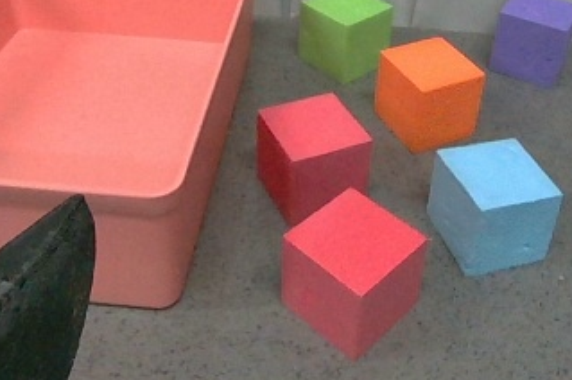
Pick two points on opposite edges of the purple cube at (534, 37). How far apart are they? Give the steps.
True span ≈ 6.4 cm
Edges: (496, 25), (566, 47)
Span in the image = √((566 - 496)² + (47 - 25)²) = 73 px
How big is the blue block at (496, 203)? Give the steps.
True span ≈ 8.8 cm
Edges: (432, 219), (559, 188)
Span in the image = √((559 - 432)² + (219 - 188)²) = 131 px
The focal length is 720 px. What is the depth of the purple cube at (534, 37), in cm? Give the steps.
Distance from the camera = focal length · true span / span in the image = 720 · 6.4 / 73 = 63.1 cm
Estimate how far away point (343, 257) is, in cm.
38.9
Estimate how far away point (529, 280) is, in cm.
45.9
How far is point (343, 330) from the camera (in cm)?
39.6
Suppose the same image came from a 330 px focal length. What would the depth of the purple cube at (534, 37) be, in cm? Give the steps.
Distance from the camera = focal length · true span / span in the image = 330 · 6.4 / 73 = 28.9 cm
